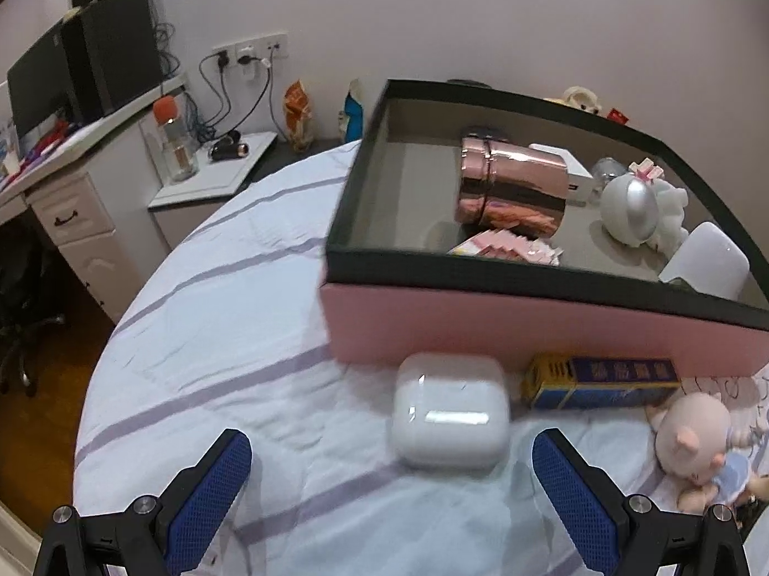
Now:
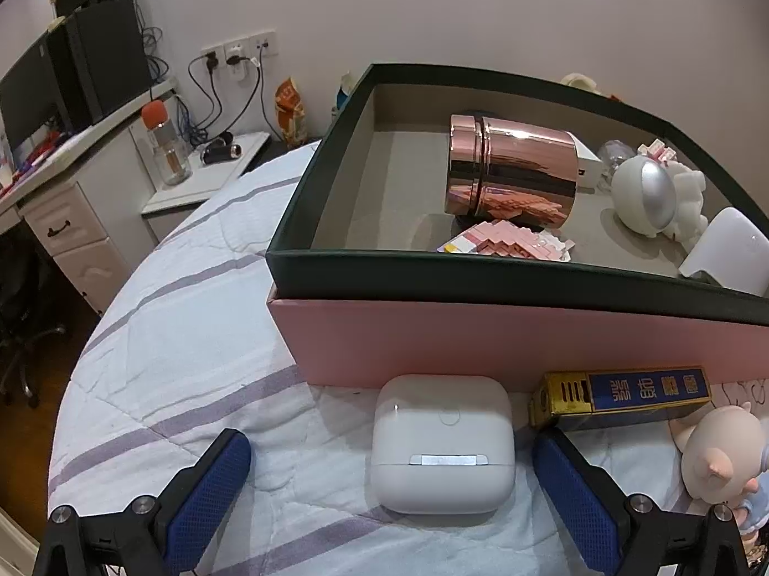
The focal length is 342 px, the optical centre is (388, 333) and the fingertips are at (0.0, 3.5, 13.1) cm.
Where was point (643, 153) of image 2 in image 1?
[632, 171]
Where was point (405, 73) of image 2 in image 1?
[418, 89]
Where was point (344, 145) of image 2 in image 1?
[368, 158]
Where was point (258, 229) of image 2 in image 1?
[286, 227]
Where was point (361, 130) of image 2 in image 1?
[379, 142]
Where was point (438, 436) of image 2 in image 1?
[448, 403]
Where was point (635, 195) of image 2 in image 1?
[620, 210]
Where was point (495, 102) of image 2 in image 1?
[499, 119]
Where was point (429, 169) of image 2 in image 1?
[438, 179]
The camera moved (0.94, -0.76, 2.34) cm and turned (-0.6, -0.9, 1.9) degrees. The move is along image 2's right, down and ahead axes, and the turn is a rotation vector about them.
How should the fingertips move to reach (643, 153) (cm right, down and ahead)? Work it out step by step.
Same point in image 1: (632, 171)
Lens distortion: too large to triangulate
Depth: about 17.7 cm
Right of the camera: about 19.3 cm
Down from the camera: about -13.6 cm
Offset = (right, down, depth) - fingertips = (19.3, -13.6, 17.7) - (0.0, 3.5, 13.1) = (19.3, -17.1, 4.6) cm
Would closing now pinch that exact spot? no
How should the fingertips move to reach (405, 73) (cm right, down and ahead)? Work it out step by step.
Same point in image 1: (418, 89)
Lens distortion: too large to triangulate
Depth: about 20.6 cm
Right of the camera: about 1.3 cm
Down from the camera: about -20.0 cm
Offset = (right, down, depth) - fingertips = (1.3, -20.0, 20.6) - (0.0, 3.5, 13.1) = (1.3, -23.5, 7.5) cm
Would closing now pinch that exact spot? no
